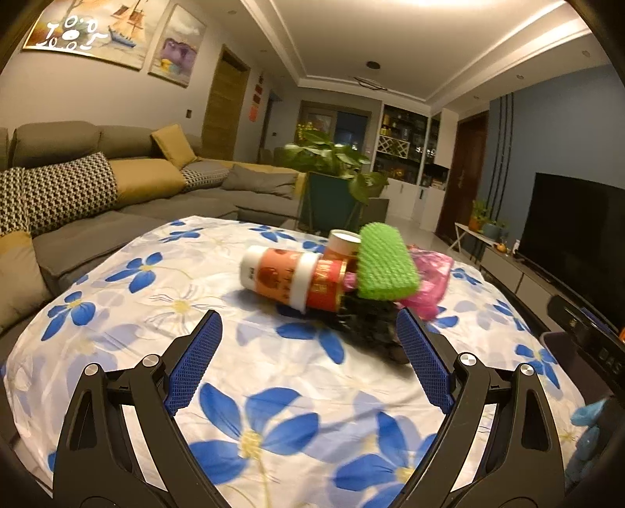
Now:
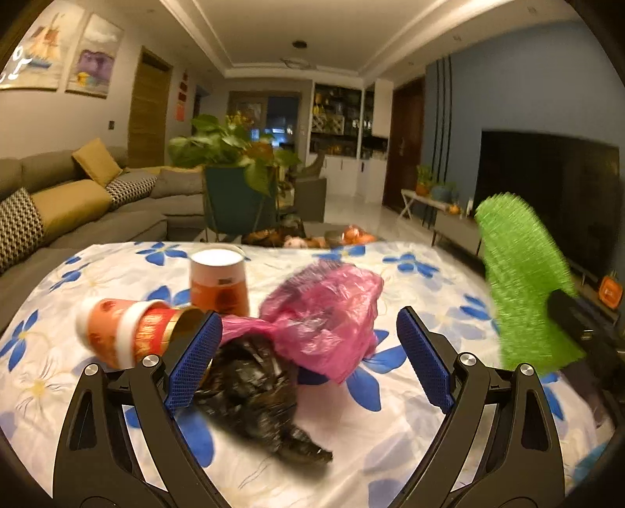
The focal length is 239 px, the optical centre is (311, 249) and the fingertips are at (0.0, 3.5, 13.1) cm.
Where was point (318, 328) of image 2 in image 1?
[424, 279]
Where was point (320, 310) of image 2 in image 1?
[421, 270]
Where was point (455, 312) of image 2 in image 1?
[489, 306]
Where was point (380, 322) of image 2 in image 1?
[442, 302]
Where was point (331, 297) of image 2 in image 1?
[430, 266]
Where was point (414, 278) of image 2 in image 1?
[464, 282]
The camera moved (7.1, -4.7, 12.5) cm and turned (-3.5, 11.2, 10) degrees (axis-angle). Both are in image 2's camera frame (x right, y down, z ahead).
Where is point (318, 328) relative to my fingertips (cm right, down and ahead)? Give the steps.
In image 1: (424, 279)
Lens distortion: small
With the camera's turn undone = (424, 279) rotated by (3.5, -11.2, -10) degrees = (373, 248)
Disparity in y = 248 - 328 = -80 px
Pixels from centre = 248 - 249 = -1 px
Depth = (focal length × move down - pixels from centre × move ahead) / disparity = (239 × (-4.7) - (-1) × 12.5) / (-80) = (-1123.3 - (-12.5)) / (-80) = -1110.8 / (-80) = 13.9 cm
Right of the camera = (x - centre x) × depth / focal length = (318 - 311) × 13.9 / 239 = 0.4 cm
Down from the camera = (y - centre y) × depth / focal length = (328 - 249) × 13.9 / 239 = 4.6 cm
Offset = (right, down, depth) - fingertips = (0.4, 4.6, 13.9) - (0.0, 3.5, 13.1) = (0.4, 1.1, 0.8) cm
Would closing now pinch that exact spot? maybe
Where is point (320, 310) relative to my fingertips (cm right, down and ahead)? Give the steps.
In image 1: (421, 270)
Lens distortion: small
With the camera's turn undone = (421, 270) rotated by (3.5, -11.2, -10) degrees = (369, 240)
Disparity in y = 240 - 310 = -70 px
Pixels from centre = 240 - 249 = -9 px
Depth = (focal length × move down - pixels from centre × move ahead) / disparity = (239 × (-4.7) - (-9) × 12.5) / (-70) = (-1123.3 - (-112.5)) / (-70) = -1010.8 / (-70) = 14.4 cm
Right of the camera = (x - centre x) × depth / focal length = (320 - 311) × 14.4 / 239 = 0.5 cm
Down from the camera = (y - centre y) × depth / focal length = (310 - 249) × 14.4 / 239 = 3.7 cm
Offset = (right, down, depth) - fingertips = (0.5, 3.7, 14.4) - (0.0, 3.5, 13.1) = (0.5, 0.2, 1.3) cm
Would closing now pinch that exact spot? maybe
